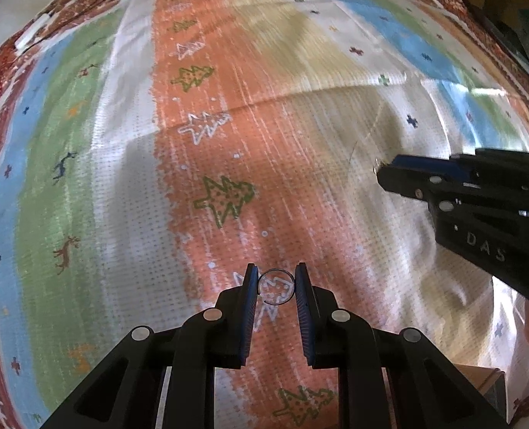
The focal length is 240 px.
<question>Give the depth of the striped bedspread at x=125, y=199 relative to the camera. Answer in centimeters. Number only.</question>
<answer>15.4</answer>
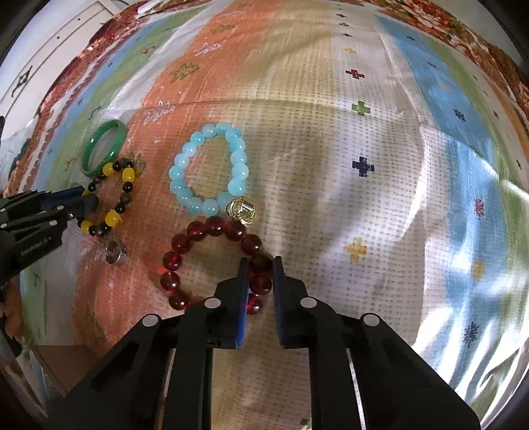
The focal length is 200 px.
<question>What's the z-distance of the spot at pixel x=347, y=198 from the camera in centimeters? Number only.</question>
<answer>12.1</answer>
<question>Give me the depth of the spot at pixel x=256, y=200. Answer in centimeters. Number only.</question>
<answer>12.9</answer>
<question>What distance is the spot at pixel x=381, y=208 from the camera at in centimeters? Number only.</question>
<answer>11.7</answer>
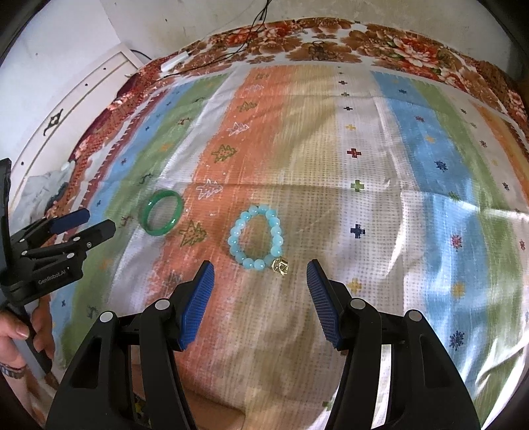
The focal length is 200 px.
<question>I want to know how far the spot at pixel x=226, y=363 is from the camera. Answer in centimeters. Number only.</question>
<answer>15.9</answer>
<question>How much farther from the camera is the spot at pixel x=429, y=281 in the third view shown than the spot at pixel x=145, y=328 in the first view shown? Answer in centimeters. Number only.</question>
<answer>8.2</answer>
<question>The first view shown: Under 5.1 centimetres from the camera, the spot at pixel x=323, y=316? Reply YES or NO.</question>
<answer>NO</answer>
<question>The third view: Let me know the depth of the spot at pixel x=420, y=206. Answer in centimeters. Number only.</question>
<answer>18.5</answer>
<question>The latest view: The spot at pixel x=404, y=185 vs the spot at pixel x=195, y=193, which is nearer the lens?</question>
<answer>spot at pixel x=404, y=185</answer>
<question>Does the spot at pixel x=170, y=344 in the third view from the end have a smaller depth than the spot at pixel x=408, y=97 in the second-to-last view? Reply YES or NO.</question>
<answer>YES</answer>
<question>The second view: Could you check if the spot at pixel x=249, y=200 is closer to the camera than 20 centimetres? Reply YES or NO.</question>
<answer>YES</answer>
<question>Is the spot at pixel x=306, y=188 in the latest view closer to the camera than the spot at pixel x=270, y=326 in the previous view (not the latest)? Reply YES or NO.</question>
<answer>NO</answer>
